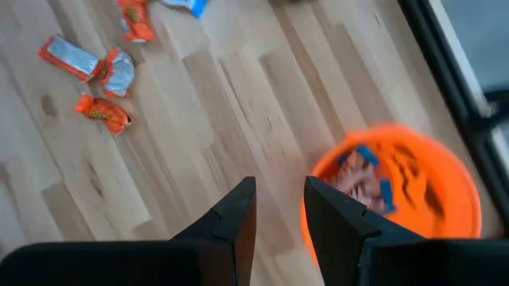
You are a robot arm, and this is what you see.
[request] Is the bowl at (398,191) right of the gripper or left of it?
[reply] My answer: right.
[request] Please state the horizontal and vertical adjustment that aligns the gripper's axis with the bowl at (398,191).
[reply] Move the gripper 15.3 cm to the right and 10.5 cm down.
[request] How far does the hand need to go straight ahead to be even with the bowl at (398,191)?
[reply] The bowl at (398,191): 16.9 cm.
